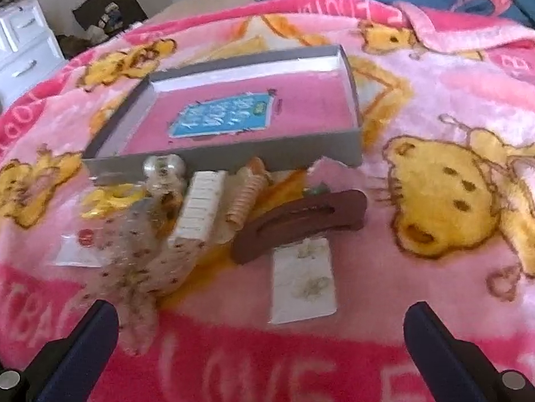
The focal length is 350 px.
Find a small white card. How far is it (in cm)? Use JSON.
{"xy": [304, 279], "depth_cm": 22.0}
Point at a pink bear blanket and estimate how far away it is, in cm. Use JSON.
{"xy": [517, 210], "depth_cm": 22.5}
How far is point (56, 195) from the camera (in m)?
0.385
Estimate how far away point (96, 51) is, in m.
0.713
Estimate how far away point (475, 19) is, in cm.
46.5
